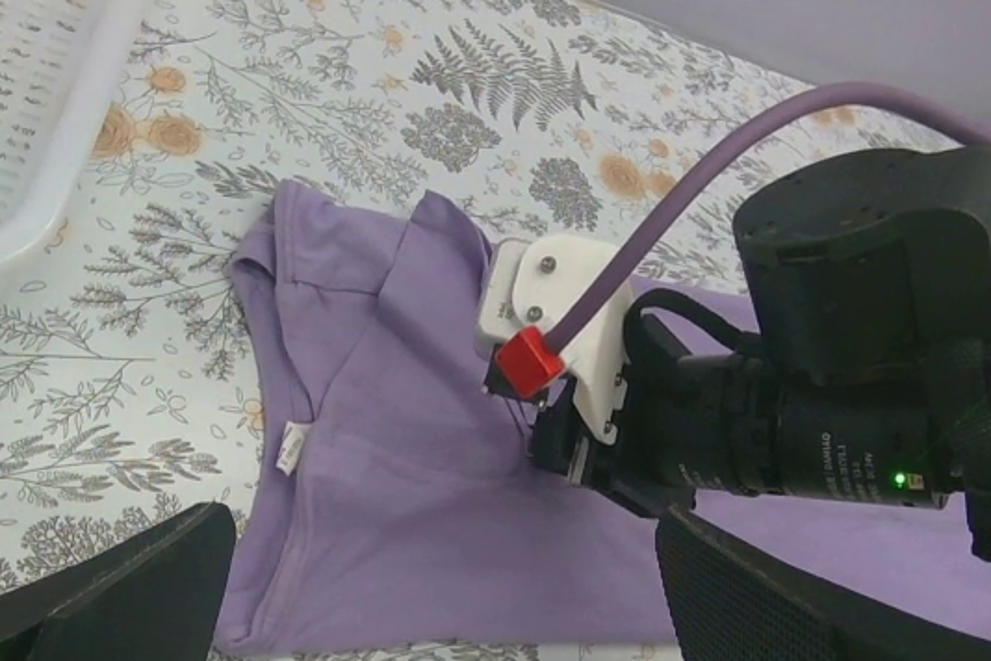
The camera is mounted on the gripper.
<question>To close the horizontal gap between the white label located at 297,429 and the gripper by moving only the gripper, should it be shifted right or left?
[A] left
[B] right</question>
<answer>[A] left</answer>
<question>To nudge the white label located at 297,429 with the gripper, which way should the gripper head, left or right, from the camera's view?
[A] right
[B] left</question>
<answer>[B] left</answer>
